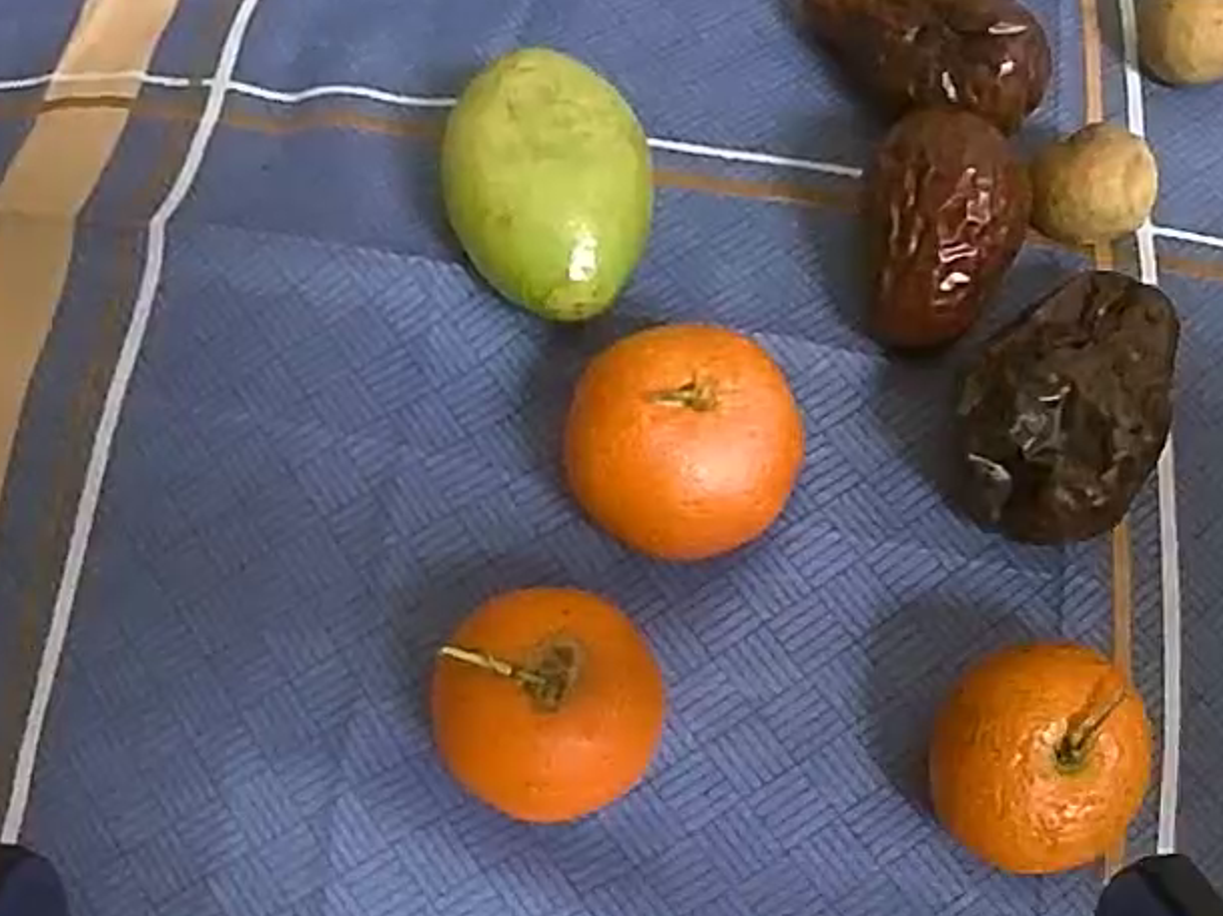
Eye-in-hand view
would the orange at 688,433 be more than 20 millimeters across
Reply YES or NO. YES
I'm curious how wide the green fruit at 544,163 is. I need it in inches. 1.6 inches
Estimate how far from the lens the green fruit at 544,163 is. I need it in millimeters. 205 millimeters
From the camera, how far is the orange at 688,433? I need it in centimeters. 18.7 centimeters
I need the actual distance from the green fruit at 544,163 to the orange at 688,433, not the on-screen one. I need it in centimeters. 5.5 centimeters
